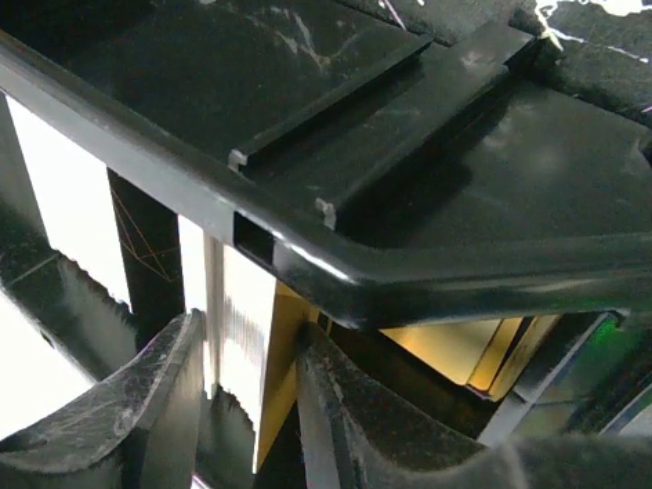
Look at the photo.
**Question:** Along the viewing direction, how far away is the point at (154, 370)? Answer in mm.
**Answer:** about 99 millimeters

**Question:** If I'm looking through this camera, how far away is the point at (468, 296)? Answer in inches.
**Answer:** about 2.9 inches

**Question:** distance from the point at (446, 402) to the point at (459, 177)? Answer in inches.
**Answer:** about 3.3 inches

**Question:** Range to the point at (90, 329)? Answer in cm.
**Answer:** about 19.2 centimeters

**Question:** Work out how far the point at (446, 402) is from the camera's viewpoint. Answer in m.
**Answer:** about 0.161 meters

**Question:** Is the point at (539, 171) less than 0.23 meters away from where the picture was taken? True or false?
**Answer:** true

